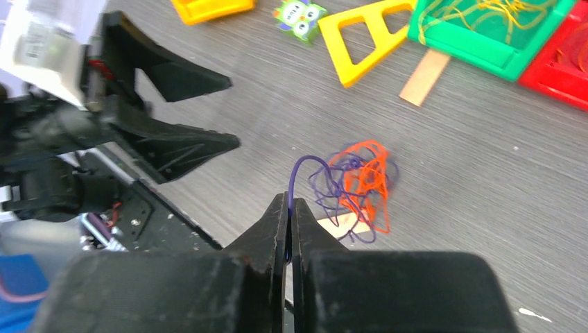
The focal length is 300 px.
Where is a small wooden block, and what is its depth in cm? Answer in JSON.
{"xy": [433, 62], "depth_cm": 33.4}
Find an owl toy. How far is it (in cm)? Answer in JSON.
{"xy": [299, 14], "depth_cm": 39.8}
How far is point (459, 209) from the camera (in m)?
0.32
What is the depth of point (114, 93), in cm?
25.3
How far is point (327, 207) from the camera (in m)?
0.38
